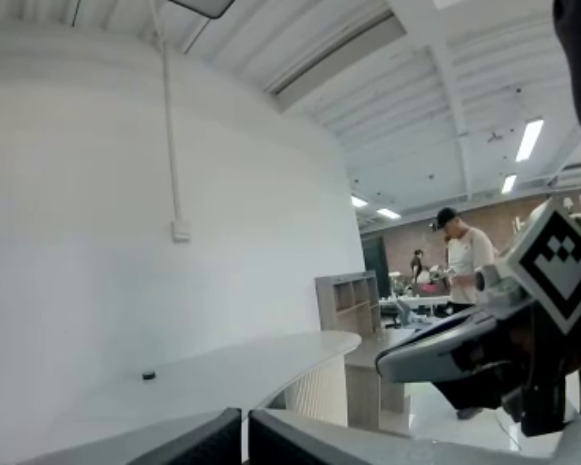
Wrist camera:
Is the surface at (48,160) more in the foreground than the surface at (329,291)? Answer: yes
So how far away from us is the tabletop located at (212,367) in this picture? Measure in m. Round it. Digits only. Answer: 0.7
